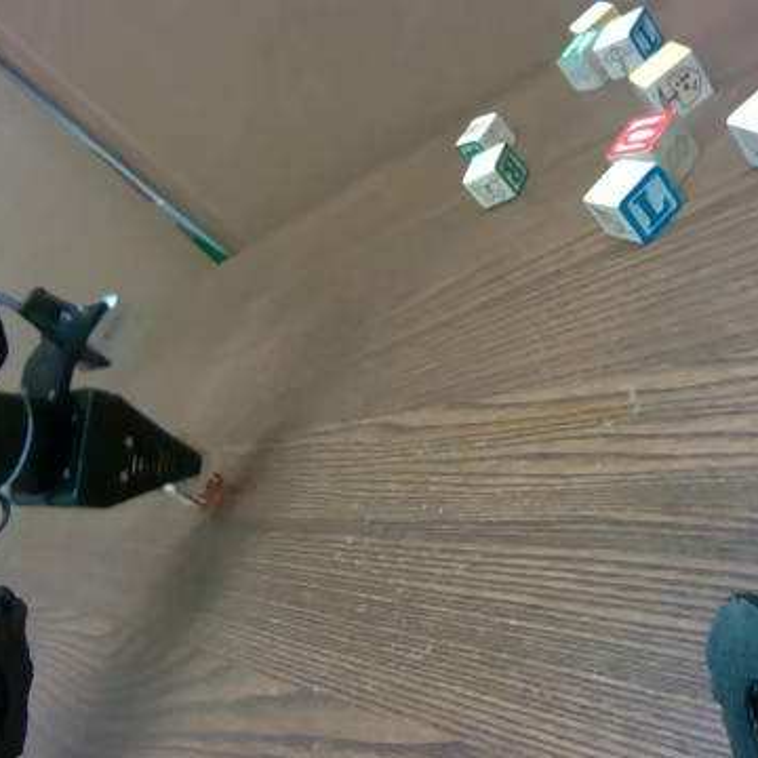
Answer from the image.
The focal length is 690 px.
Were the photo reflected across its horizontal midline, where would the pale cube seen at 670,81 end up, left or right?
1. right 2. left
1. right
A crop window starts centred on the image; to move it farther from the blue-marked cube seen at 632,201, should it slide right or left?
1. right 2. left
2. left
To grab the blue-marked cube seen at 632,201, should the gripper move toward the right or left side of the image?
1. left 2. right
2. right
